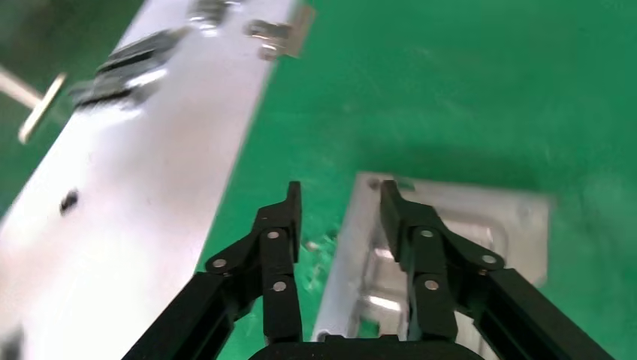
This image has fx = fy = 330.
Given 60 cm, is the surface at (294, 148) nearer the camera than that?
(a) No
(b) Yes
(b)
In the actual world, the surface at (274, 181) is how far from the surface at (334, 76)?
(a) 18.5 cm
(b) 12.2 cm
(b)
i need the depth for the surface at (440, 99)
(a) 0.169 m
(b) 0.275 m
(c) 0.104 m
(b)
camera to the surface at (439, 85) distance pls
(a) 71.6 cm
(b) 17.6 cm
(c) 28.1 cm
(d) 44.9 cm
(c)
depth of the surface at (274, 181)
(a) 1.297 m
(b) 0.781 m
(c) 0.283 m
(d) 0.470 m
(c)
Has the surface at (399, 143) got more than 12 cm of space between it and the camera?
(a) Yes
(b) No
(a)
